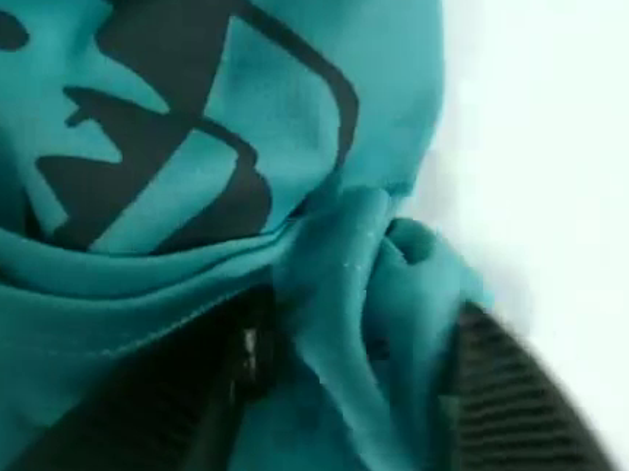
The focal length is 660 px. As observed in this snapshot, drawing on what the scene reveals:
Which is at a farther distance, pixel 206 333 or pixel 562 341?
pixel 562 341

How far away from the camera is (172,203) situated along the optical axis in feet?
0.404

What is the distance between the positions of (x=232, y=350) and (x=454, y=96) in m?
0.068

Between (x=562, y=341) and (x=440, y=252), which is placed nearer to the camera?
(x=440, y=252)

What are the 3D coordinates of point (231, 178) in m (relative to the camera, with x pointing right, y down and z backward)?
(-0.015, -0.011, -0.122)

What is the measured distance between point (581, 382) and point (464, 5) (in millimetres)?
94

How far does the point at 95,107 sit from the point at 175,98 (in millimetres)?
15

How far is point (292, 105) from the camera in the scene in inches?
4.59

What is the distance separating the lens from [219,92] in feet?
0.388

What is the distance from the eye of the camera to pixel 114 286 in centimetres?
13.0

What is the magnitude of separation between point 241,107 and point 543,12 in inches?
2.48

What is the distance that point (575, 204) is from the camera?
0.144 m

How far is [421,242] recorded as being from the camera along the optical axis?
0.415ft

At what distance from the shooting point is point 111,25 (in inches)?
4.55

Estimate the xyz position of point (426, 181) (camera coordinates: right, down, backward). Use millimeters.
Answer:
(24, -12, -142)

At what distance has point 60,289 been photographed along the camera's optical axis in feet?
0.426

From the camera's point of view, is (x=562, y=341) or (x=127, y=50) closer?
(x=127, y=50)
